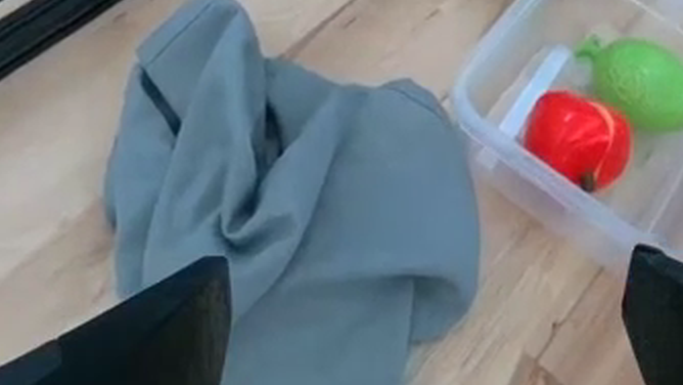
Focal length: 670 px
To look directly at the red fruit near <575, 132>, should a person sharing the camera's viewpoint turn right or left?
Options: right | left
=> right
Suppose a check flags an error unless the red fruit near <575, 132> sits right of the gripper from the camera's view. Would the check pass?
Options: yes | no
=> yes
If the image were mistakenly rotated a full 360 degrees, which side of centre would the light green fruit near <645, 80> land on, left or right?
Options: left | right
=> right
